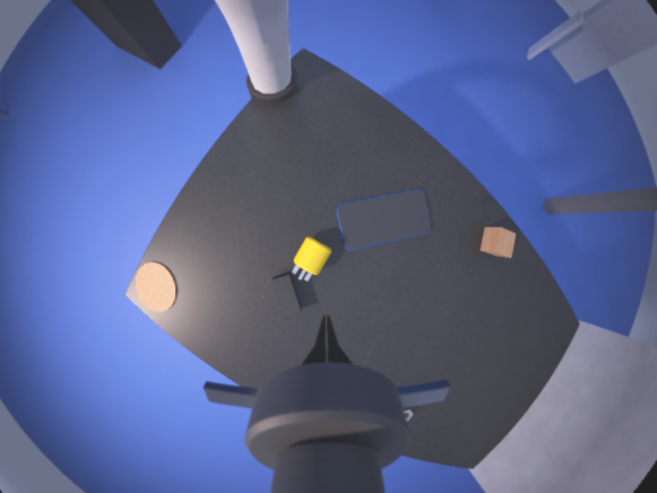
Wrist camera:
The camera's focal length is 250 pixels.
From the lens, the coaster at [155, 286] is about 0.373 m away.
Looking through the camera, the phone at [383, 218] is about 0.403 m away.
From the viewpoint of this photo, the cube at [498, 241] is 0.389 m away.
